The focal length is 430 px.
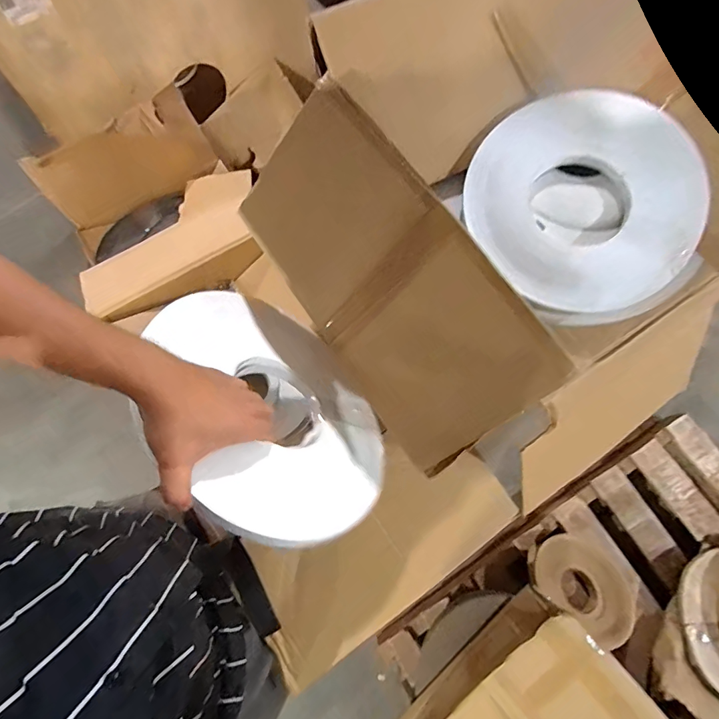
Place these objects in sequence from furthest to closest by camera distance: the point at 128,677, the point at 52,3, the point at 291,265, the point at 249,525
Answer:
the point at 52,3, the point at 291,265, the point at 249,525, the point at 128,677

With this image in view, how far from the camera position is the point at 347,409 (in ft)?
2.15

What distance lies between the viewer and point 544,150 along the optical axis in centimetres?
56.6

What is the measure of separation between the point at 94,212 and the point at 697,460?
1.89 meters

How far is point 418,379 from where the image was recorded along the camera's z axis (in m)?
0.54

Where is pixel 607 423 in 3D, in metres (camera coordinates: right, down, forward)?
(0.487, 0.127, 0.859)

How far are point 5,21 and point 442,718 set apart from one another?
180.6cm

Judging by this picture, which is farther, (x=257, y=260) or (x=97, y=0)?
(x=97, y=0)

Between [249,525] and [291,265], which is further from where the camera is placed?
[291,265]

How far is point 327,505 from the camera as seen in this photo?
1.712ft

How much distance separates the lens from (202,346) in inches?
21.36

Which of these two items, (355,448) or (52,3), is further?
(52,3)

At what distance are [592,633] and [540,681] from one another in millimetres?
317

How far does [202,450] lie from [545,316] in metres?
0.43

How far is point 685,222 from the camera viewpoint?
20.28 inches

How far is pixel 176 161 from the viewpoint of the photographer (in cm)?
119.3

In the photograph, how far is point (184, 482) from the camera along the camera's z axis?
1.306 ft

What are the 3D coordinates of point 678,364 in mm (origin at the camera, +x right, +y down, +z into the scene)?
(591, 9, 813)

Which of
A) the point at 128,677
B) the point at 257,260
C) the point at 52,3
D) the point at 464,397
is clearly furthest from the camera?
the point at 52,3

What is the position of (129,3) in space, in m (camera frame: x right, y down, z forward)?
(-0.572, -0.884, 1.063)

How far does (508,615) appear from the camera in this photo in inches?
40.32

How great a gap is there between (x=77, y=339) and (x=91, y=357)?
0.02 metres

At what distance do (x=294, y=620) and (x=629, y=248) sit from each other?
2.215ft
